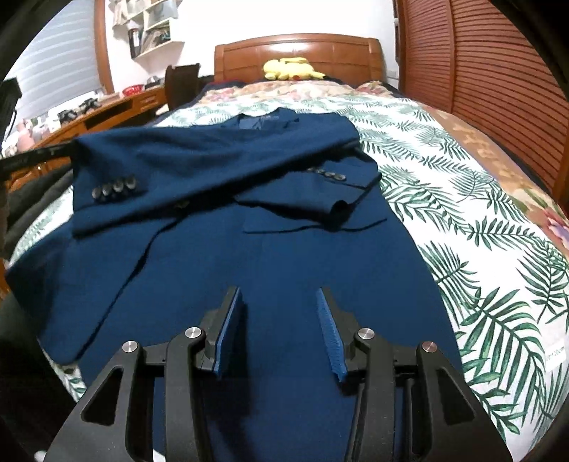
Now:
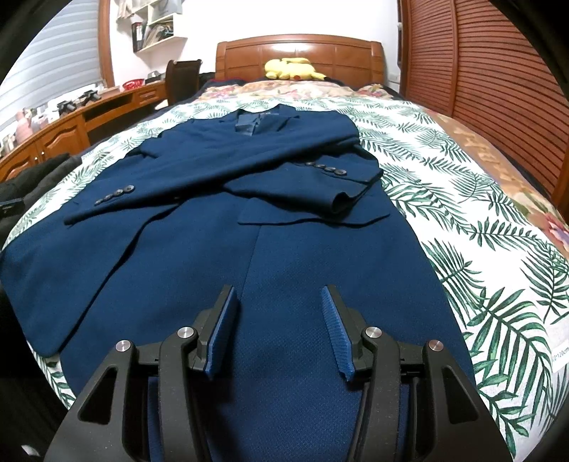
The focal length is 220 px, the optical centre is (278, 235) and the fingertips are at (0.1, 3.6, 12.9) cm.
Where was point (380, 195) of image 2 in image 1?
[378, 199]
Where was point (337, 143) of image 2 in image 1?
[338, 148]
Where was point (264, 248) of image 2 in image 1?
[268, 255]
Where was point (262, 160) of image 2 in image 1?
[264, 168]
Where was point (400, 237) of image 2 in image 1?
[396, 240]
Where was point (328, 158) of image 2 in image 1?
[329, 163]
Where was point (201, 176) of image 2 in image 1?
[206, 184]
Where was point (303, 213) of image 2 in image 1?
[304, 220]
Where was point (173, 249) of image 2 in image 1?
[183, 260]
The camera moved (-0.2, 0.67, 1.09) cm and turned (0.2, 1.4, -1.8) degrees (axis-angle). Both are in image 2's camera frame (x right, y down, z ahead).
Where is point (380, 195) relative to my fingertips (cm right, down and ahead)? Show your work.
Match in image 1: (378, 199)
Lens distortion: small
Corrected for the turn = (378, 199) rotated by (-0.2, -1.4, 1.8) degrees = (373, 203)
Shift in y = 203 - 195 = 8 px, too small to triangulate
Depth by eye ≈ 19.2 cm
Right of the camera ≈ 9.8 cm
Down from the camera ≈ -3.9 cm
From the fingertips = (right, down, depth) - fingertips = (9.8, -3.9, 19.2) - (0.1, 3.6, 12.9) = (9.7, -7.5, 6.3) cm
Between the fingers? no
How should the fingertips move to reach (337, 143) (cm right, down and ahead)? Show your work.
Match in image 1: (338, 148)
Lens distortion: small
Corrected for the turn = (338, 148) rotated by (-0.2, -1.4, 1.8) degrees = (335, 151)
Shift in y = 151 - 143 = 8 px, too small to triangulate
Depth by eye ≈ 28.9 cm
Right of the camera ≈ 8.5 cm
Down from the camera ≈ -13.3 cm
From the fingertips = (right, down, depth) - fingertips = (8.5, -13.3, 28.9) - (0.1, 3.6, 12.9) = (8.4, -16.9, 16.0) cm
Between the fingers? no
